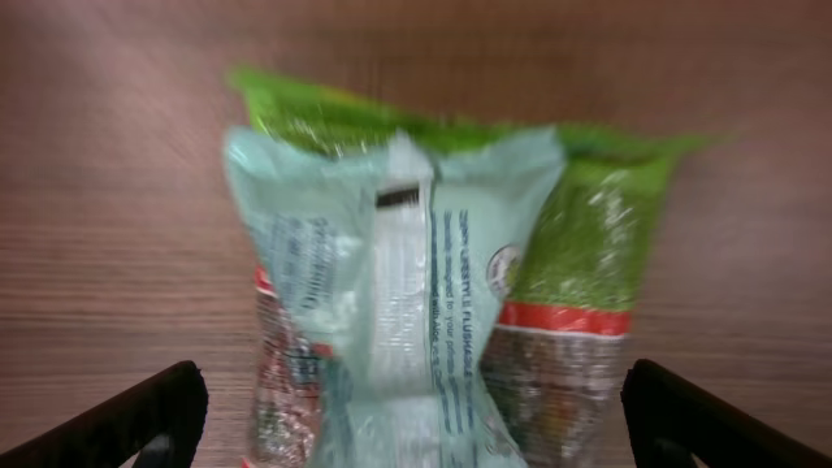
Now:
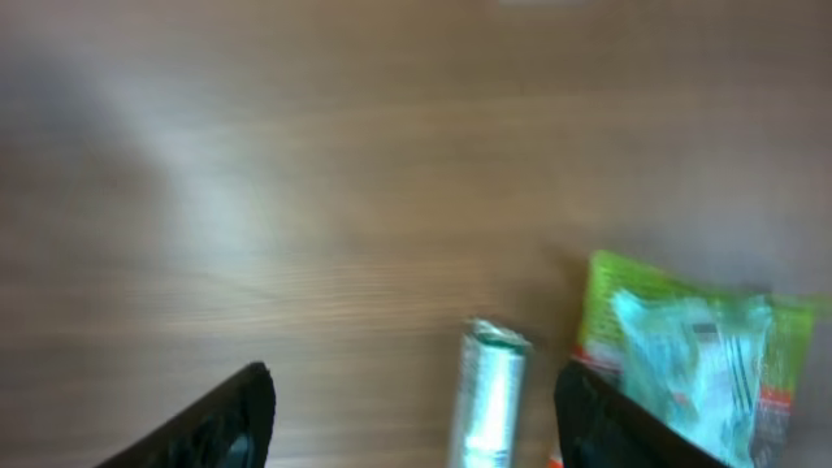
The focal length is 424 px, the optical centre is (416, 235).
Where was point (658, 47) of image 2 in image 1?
out of view
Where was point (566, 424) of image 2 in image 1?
on the gripper
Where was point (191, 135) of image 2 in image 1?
out of view
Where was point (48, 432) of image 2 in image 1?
out of view
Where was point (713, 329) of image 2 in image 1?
moved
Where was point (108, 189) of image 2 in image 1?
out of view
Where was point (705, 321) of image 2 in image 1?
moved
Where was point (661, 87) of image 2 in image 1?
out of view
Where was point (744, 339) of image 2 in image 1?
moved
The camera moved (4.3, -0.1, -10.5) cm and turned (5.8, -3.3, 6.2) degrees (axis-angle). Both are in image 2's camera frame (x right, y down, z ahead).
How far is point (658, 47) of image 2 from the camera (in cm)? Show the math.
In image 1: out of view, so can't triangulate
Depth by eye ≈ 25.9 cm
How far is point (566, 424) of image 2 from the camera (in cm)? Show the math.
In image 1: it moves with the camera, so can't triangulate
Depth by eye ≈ 8.8 cm
